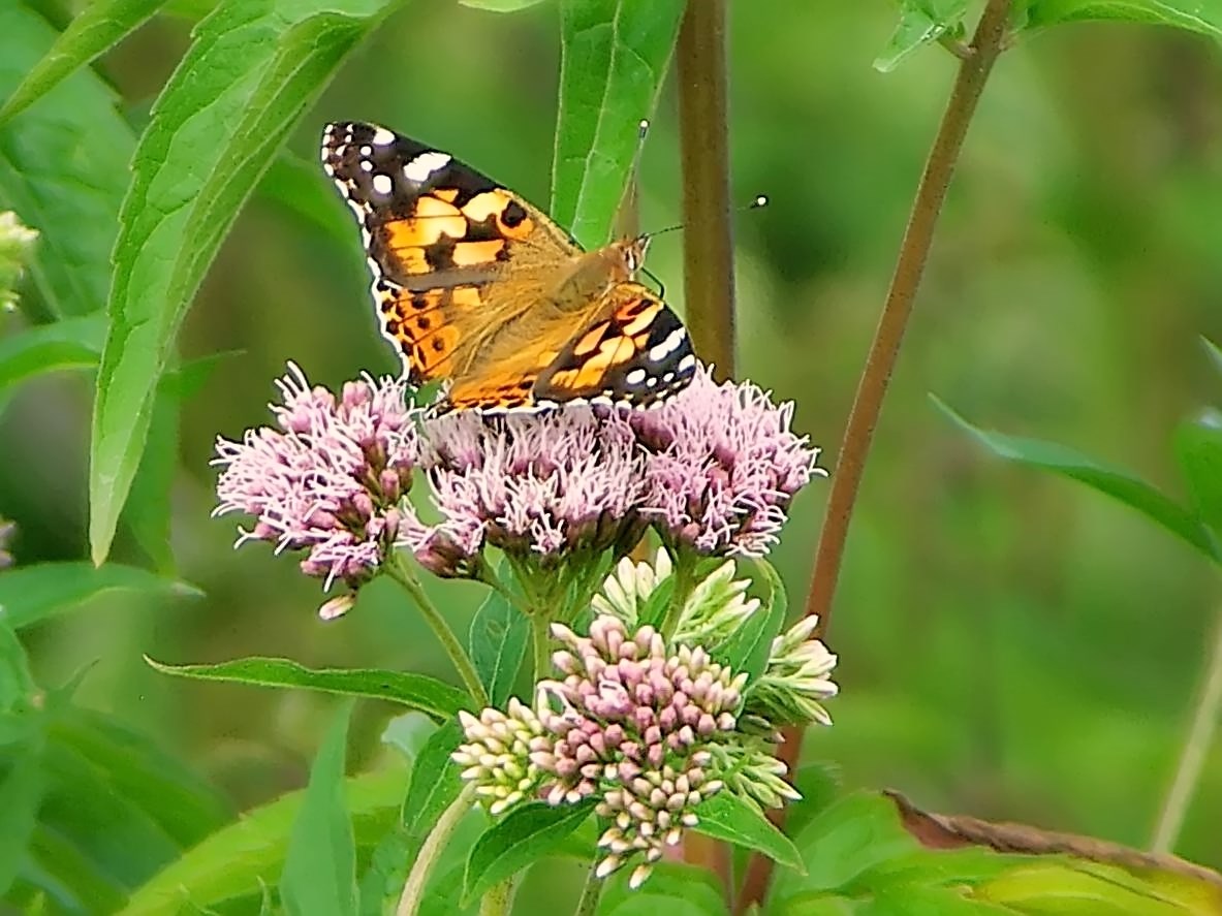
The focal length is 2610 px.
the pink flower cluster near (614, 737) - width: 3.2 cm
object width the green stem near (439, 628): 0.2 cm
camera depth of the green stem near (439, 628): 31.3 cm
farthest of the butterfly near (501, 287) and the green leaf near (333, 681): the butterfly
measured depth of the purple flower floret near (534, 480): 32.0 cm
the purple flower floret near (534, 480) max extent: 2.6 cm
